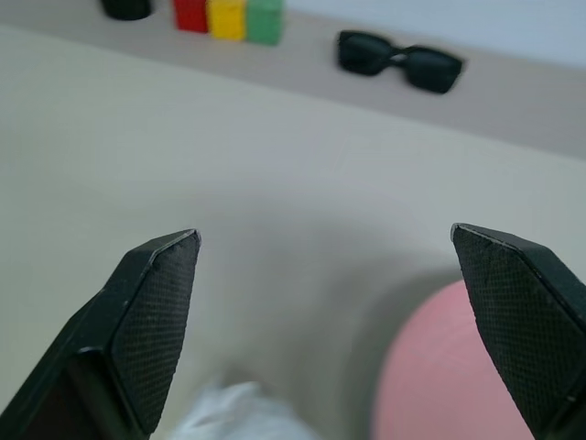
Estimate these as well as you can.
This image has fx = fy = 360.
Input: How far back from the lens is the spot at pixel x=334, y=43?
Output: ~44.1 cm
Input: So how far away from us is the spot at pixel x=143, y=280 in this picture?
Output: ~6.8 cm
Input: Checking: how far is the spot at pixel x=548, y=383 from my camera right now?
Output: ~6.4 cm
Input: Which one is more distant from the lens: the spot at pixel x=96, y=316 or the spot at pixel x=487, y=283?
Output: The spot at pixel x=487, y=283
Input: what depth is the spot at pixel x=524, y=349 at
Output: ~7.1 cm
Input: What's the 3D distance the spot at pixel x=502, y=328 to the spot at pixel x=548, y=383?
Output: ~1.5 cm
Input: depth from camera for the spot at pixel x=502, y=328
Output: ~7.8 cm
